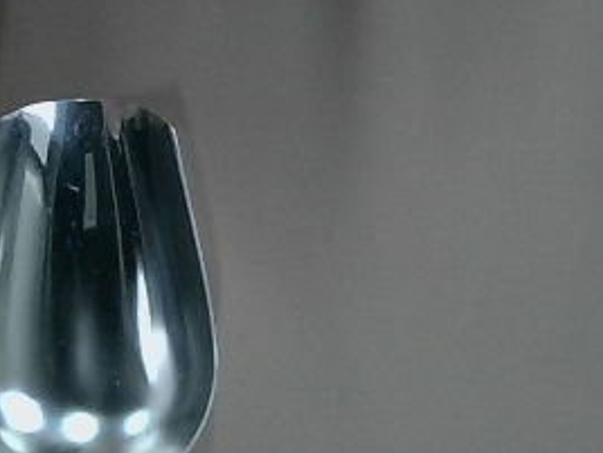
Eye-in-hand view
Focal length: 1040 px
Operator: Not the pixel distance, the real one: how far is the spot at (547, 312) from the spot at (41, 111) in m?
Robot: 0.204
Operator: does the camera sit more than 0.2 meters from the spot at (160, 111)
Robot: yes
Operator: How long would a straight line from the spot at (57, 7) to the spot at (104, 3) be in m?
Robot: 0.018
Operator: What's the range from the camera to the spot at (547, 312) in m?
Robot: 0.400
